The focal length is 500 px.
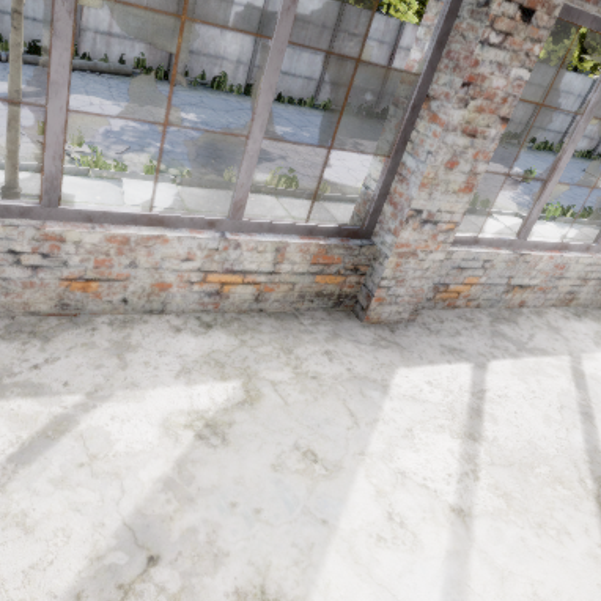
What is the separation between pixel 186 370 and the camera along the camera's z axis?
138 inches

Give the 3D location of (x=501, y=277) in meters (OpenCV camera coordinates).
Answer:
(2.08, -0.28, 5.36)

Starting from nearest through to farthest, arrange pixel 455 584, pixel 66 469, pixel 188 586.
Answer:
pixel 188 586, pixel 66 469, pixel 455 584

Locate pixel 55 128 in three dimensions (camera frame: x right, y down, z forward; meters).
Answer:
(-1.49, -1.06, 2.88)

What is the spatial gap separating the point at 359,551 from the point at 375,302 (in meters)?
2.14

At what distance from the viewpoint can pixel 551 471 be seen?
12.4 feet

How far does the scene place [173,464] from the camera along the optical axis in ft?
9.50

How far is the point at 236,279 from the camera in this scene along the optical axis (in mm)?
3993

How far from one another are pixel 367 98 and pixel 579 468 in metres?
18.6

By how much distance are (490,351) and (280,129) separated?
11.2 m

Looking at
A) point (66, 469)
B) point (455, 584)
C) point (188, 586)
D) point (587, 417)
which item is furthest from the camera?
point (587, 417)

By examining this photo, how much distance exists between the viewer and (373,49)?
18.7 meters

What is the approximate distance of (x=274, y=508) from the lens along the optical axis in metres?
2.88

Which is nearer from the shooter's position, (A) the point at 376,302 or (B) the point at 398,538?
(B) the point at 398,538

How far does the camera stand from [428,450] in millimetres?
3580

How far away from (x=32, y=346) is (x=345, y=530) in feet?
7.24

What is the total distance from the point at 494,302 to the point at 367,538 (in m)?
3.43

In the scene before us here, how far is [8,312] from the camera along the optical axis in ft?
11.1

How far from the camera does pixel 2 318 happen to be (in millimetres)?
3377

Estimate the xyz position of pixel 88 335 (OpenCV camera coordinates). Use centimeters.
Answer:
(-147, 22, 349)

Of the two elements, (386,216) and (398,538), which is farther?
(386,216)

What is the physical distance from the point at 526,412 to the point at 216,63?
1615cm
